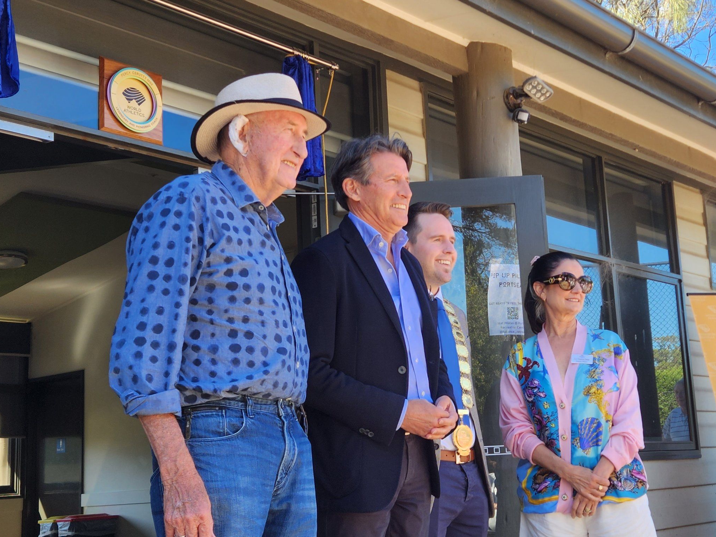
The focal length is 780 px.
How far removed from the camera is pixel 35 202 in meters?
5.94

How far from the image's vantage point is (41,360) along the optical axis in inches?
383

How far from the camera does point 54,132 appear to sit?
10.6ft

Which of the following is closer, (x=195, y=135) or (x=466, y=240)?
(x=195, y=135)

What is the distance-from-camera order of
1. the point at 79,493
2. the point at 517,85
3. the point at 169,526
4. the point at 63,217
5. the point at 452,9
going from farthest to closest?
1. the point at 79,493
2. the point at 63,217
3. the point at 517,85
4. the point at 452,9
5. the point at 169,526

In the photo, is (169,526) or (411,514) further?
(411,514)

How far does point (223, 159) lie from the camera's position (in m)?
2.04

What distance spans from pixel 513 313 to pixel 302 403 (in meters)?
2.34

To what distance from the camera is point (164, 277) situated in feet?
5.28

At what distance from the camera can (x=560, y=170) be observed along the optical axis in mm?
6048

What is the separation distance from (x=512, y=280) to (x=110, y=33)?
7.68 feet

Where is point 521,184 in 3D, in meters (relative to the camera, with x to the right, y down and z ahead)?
(0.87, -0.44, 4.15)

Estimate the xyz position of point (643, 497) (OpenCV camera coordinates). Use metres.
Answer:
(1.07, 0.86, 2.94)

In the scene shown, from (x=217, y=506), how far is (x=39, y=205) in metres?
5.03

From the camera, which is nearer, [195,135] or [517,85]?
[195,135]

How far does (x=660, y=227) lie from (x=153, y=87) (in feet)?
16.0

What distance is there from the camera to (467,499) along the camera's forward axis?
272 cm

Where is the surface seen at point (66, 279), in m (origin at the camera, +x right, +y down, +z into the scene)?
(-3.08, 0.11, 8.26)

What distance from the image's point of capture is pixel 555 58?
178 inches

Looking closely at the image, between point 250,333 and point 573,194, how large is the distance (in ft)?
16.1

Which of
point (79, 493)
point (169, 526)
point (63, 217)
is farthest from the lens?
point (79, 493)

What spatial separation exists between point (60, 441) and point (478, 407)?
6.63 m

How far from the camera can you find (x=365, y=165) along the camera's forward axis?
2.58 meters
